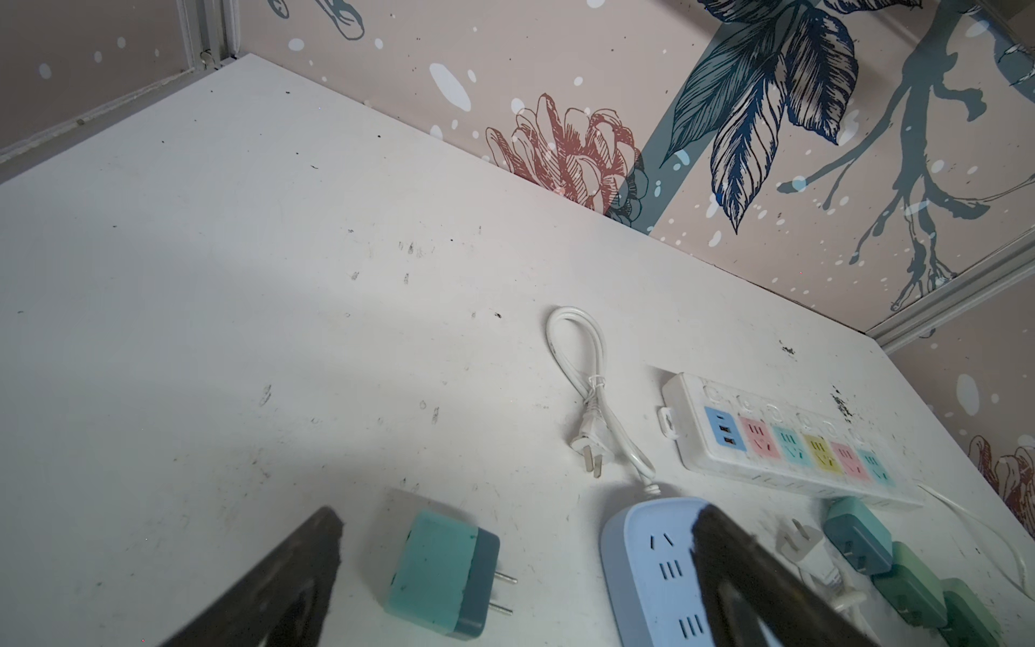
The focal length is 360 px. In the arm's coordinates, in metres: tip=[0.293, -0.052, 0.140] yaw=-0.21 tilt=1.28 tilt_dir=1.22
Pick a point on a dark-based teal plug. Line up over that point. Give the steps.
Dark-based teal plug: pixel (442, 577)
Going straight down, the gripper lands at: (416, 600)
Error right in the picture ≈ 0.010 m
Error up in the picture ≈ 0.009 m
Picture right, in the arm's axes = (cos(yaw), sin(yaw)) = (cos(-0.21), sin(-0.21)) = (0.978, -0.208)
Picture up, in the arm's axes = (-sin(yaw), cos(yaw)) = (0.208, 0.978)
Move = error right × picture right + error up × picture up = 0.010 × (0.978, -0.208) + 0.009 × (0.208, 0.978) = (0.012, 0.007) m
New position = tip + move = (0.293, -0.052) + (0.012, 0.007) = (0.305, -0.045) m
Distance to move = √(0.012² + 0.007²) = 0.014 m
Lined up before moving (within 0.02 m)? 0.014 < 0.02, so yes
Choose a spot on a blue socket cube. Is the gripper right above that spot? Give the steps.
Blue socket cube: pixel (650, 565)
Going straight down, the gripper lands at: (416, 600)
Error right in the picture ≈ 0.130 m
Error up in the picture ≈ 0.022 m
Picture right, in the arm's axes = (cos(yaw), sin(yaw)) = (cos(-0.21), sin(-0.21)) = (0.978, -0.208)
Picture up, in the arm's axes = (-sin(yaw), cos(yaw)) = (0.208, 0.978)
Move = error right × picture right + error up × picture up = 0.130 × (0.978, -0.208) + 0.022 × (0.208, 0.978) = (0.132, -0.006) m
New position = tip + move = (0.293, -0.052) + (0.132, -0.006) = (0.425, -0.058) m
Distance to move = √(0.132² + (-0.006)²) = 0.132 m
Lined up (within 0.02 m)? 0.132 ≥ 0.02, so no
